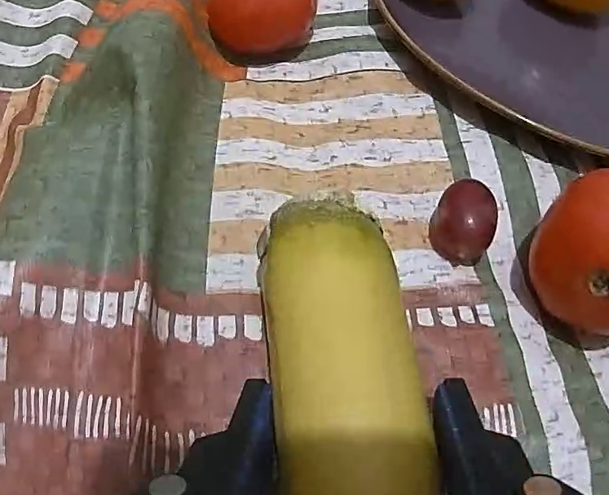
Q: Checking: how far is the spot at <7, 486> from my camera right now?
A: 10.7 cm.
Q: From the camera, how far is the spot at <39, 265>?
A: 13.1 cm.
Q: Work out which of the spot at <253, 401> and the spot at <151, 170> is closer to the camera.
A: The spot at <253, 401>.
Q: Work out how far the spot at <43, 147> is from the camera's viewpoint.
A: 15.2 cm.
Q: the camera and the spot at <342, 252> more than 24 cm apart? True or false?
A: False.
Q: How far from the camera would you say the spot at <559, 457> is?
A: 11.3 cm.
